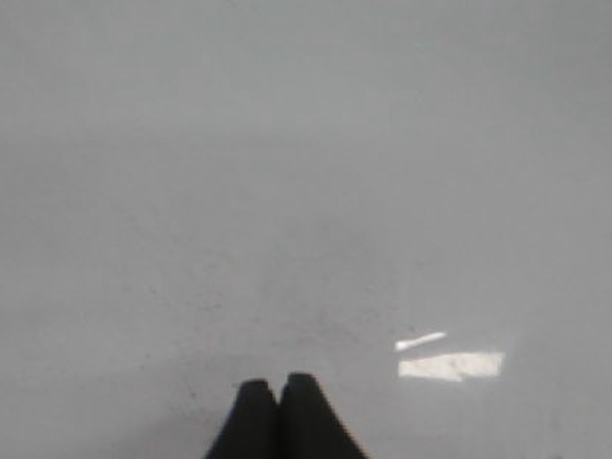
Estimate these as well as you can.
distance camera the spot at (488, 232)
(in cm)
14.2
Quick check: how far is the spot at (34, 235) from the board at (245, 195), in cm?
4.4
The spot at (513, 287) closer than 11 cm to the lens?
no
